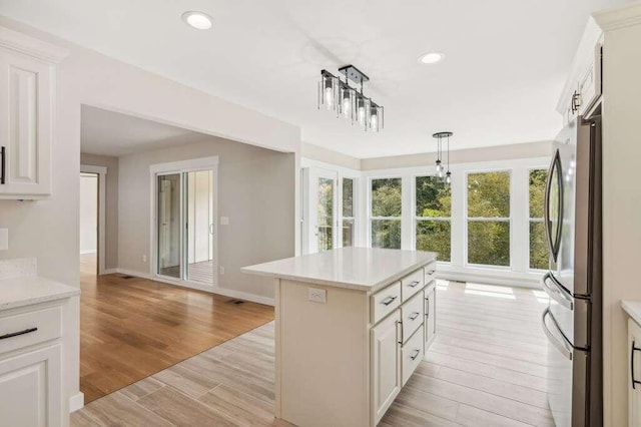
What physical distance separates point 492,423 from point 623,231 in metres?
1.37

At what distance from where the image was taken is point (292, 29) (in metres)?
2.01

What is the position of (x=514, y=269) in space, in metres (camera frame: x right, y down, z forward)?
(3.29, 0.94, 5.52)

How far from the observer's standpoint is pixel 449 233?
6141 millimetres

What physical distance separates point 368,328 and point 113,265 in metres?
6.43

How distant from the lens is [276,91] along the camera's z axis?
3.08 meters

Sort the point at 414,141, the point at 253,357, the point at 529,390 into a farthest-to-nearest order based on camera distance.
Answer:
the point at 414,141, the point at 253,357, the point at 529,390

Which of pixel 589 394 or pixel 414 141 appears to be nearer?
pixel 589 394

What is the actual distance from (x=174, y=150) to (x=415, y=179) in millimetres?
4501

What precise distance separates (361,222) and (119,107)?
207 inches

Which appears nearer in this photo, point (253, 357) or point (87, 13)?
point (87, 13)

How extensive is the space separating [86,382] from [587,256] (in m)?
3.33

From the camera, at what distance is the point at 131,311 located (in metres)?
4.11

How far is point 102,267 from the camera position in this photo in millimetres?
6328

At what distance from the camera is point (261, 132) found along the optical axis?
12.4ft

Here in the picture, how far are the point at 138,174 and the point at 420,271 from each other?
5627mm

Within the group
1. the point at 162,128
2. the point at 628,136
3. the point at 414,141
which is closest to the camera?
the point at 628,136

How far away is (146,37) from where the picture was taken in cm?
212

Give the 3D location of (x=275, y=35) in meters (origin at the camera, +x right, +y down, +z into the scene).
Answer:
(-0.29, -1.14, 2.08)

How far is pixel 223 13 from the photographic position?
1854 mm

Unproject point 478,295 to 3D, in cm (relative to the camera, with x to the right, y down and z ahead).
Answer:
(242, 125, 499)

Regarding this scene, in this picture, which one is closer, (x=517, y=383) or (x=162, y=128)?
(x=517, y=383)

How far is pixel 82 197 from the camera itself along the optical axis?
9.26 m
